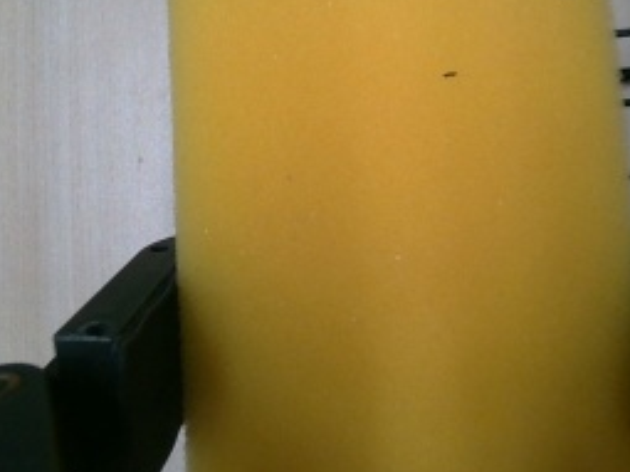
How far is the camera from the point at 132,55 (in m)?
0.175

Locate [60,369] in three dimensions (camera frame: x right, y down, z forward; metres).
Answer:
(-0.031, 0.016, 0.067)

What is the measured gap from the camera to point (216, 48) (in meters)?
0.072

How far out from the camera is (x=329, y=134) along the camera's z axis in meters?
0.068

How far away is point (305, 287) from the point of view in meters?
0.069

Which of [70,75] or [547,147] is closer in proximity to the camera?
[547,147]

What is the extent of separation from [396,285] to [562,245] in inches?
0.87

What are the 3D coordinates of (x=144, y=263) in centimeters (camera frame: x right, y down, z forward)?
(-2.7, 0.4, 8.6)

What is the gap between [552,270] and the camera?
67 millimetres

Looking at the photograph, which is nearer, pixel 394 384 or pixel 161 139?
pixel 394 384

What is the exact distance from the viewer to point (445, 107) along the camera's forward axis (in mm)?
67

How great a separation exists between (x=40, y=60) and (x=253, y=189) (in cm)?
14.4

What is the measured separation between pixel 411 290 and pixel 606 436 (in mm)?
33

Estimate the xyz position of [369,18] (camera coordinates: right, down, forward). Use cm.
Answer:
(0.7, -2.8, 6.8)

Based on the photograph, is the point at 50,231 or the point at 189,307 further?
the point at 50,231

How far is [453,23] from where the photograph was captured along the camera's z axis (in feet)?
0.219

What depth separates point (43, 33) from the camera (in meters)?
0.178

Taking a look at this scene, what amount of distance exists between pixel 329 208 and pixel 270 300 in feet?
0.046

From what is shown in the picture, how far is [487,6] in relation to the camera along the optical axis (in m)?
0.067

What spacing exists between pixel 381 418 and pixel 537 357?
2.1 centimetres
